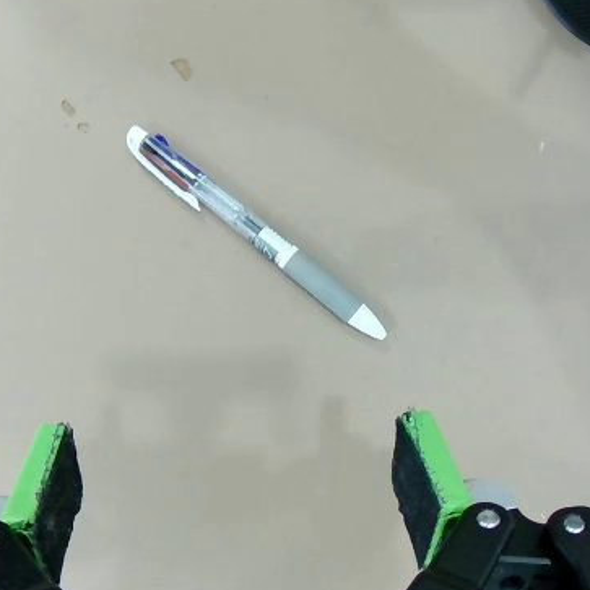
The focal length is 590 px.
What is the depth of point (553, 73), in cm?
23.9
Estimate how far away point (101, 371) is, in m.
0.254
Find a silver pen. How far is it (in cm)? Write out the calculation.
Position in the image: (259, 234)
Opposite edges: (129, 133), (381, 340)
Span in pixels = sqrt((381 - 129)^2 + (340 - 133)^2) = 326 px
Real span ≈ 14.1 cm
Distance from the camera = focal length * real span / span in pixels = 590 * 14.1 / 326 = 25.5 cm
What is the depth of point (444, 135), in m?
0.244
